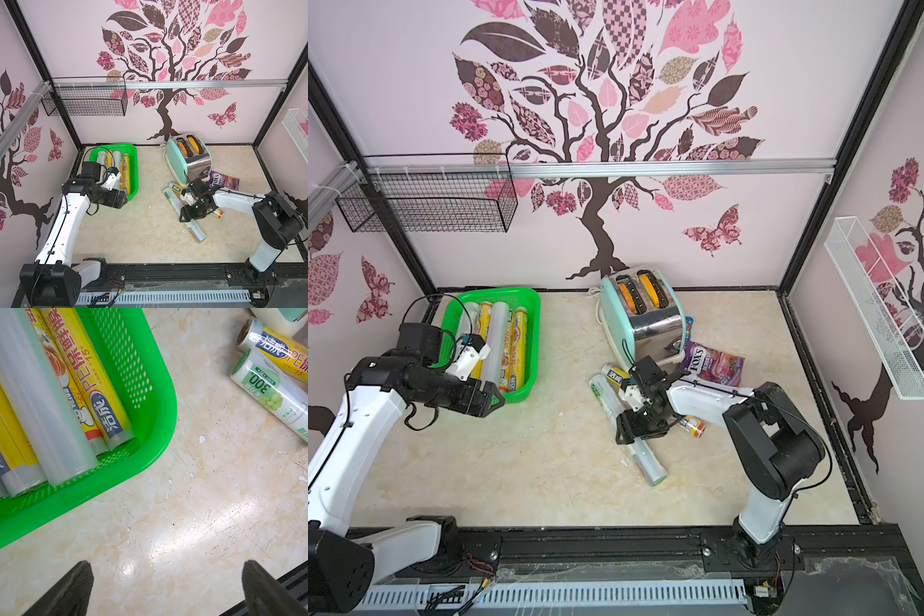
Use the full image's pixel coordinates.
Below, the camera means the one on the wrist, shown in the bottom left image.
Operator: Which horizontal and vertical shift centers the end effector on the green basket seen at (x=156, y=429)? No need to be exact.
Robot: Left: 9mm; up: 36mm.
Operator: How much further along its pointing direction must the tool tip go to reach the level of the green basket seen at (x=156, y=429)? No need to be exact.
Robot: 121mm.
